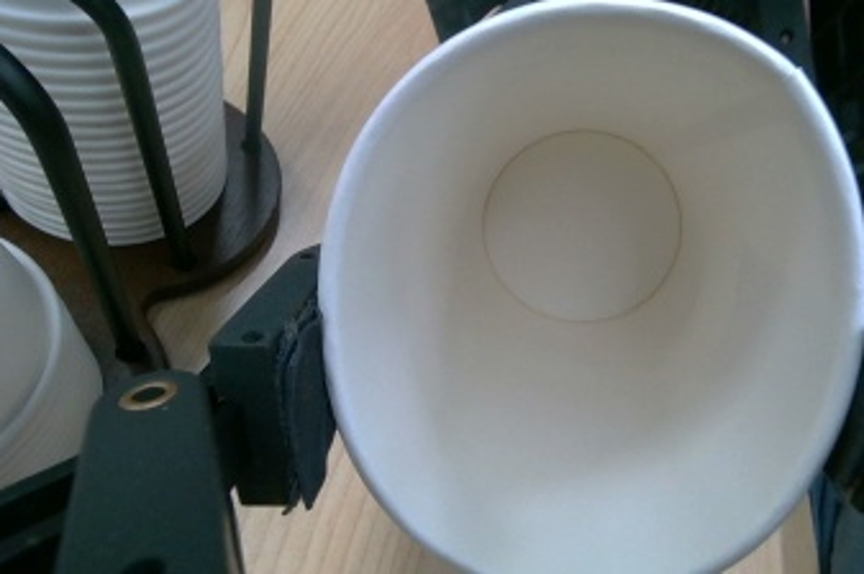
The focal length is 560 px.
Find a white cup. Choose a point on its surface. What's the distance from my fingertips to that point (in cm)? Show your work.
Where the fingertips would meet: at (544, 276), depth ≈ 11.2 cm
White cup: at (596, 247), depth ≈ 13.4 cm
Forward = object depth - fingertip depth = 13.4 - 11.2 = 2.2 cm
Right of the fingertips ≈ 1.4 cm
Down from the fingertips ≈ -0.7 cm
Distance = √(forward² + right² + down²) = √(2.2² + 1.4² + (-0.7)²) = 2.7 cm
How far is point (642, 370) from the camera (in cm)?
11.1
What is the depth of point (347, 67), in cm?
30.9
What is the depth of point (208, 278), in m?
0.212
